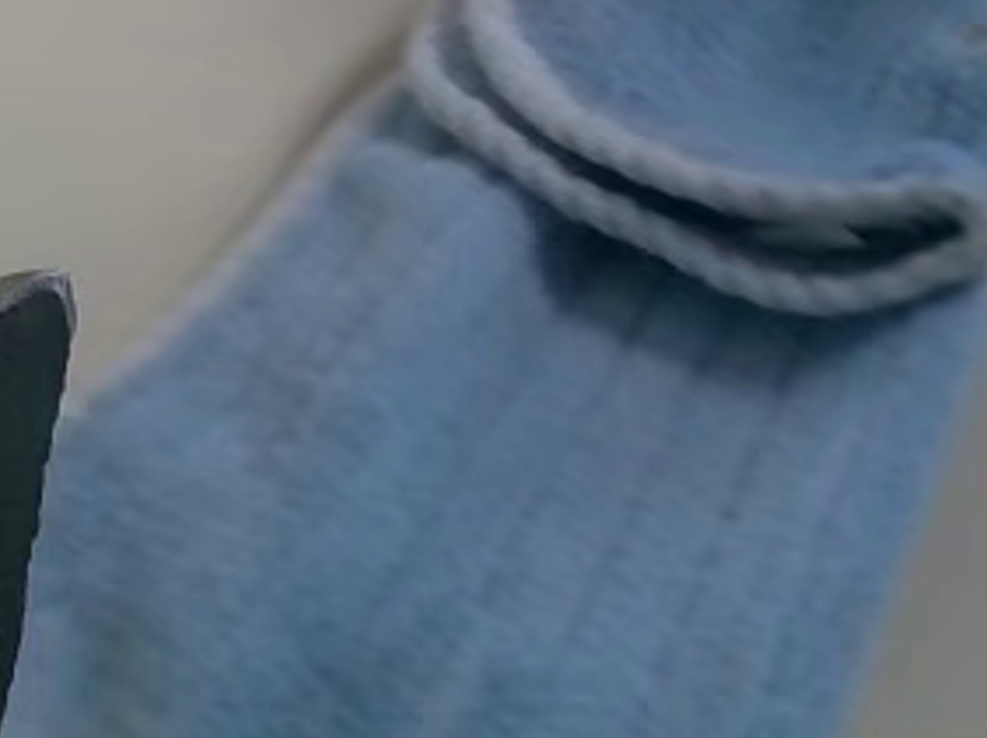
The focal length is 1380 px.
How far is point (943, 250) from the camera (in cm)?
21.2
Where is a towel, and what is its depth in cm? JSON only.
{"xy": [467, 561], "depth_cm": 17.4}
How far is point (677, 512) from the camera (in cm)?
18.5
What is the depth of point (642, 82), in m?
0.240
